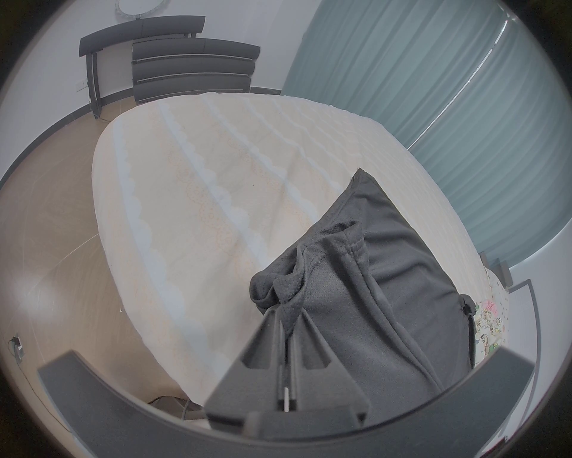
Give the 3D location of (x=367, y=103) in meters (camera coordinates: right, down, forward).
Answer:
(0.796, -1.213, 1.121)

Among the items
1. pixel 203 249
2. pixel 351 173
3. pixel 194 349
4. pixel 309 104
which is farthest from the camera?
pixel 309 104

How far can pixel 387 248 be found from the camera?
176mm

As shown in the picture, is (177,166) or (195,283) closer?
(195,283)

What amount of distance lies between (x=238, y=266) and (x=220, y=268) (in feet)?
0.046

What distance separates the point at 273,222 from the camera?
5.79 inches

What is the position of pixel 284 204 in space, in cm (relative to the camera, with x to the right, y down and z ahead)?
(-0.1, -2.7, 16.4)

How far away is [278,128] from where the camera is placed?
0.254 meters

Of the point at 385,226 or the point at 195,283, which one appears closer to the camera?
the point at 195,283

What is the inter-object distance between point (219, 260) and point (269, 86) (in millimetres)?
2331

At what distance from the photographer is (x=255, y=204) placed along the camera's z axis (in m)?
0.150

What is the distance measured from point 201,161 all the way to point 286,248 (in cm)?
13.3

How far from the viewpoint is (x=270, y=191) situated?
0.165 m

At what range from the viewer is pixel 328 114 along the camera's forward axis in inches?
16.90

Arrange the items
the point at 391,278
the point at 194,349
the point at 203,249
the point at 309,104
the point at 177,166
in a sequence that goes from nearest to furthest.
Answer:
1. the point at 194,349
2. the point at 203,249
3. the point at 177,166
4. the point at 391,278
5. the point at 309,104

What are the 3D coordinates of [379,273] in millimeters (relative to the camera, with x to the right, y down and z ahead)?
(104, 50, 152)

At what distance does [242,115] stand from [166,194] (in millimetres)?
205

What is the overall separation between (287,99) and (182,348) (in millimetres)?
522

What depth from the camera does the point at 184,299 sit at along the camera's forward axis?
9.0cm

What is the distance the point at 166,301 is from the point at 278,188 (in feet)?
0.492

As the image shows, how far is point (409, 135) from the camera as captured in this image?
3.313ft

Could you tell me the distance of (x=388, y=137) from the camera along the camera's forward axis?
0.724m
